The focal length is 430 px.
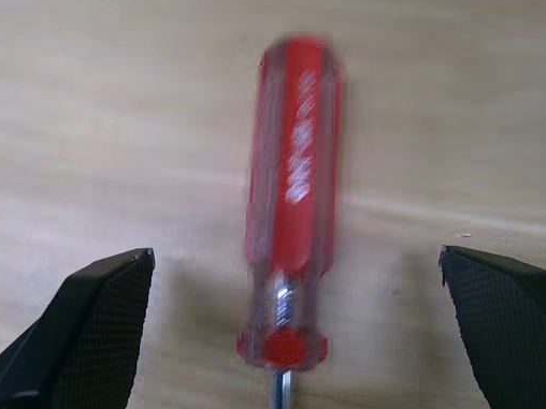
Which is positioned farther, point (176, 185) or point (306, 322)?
point (176, 185)

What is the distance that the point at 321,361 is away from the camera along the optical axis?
0.10 m

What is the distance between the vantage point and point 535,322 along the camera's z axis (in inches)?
2.68

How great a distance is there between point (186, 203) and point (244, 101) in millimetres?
36

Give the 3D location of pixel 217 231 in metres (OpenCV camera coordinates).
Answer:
(-0.016, 0.008, 0.122)

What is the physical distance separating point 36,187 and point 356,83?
102mm

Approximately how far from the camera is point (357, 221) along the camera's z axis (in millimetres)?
122

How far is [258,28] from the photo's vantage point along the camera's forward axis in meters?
0.14

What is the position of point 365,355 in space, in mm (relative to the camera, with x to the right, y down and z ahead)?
(25, 41, 112)

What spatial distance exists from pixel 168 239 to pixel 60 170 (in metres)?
0.04

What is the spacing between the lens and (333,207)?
0.11 meters

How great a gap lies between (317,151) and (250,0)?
6.3 cm

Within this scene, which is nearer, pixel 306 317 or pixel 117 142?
pixel 306 317

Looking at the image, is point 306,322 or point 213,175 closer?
point 306,322

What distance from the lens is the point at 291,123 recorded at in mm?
110

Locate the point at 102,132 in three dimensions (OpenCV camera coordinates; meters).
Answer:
(-0.053, -0.022, 0.131)

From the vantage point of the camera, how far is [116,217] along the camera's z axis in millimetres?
124

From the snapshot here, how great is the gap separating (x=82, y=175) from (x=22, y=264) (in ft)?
0.10

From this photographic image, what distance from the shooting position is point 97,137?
131 mm

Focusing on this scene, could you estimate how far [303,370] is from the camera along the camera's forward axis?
0.337 feet

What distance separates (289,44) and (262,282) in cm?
6.3
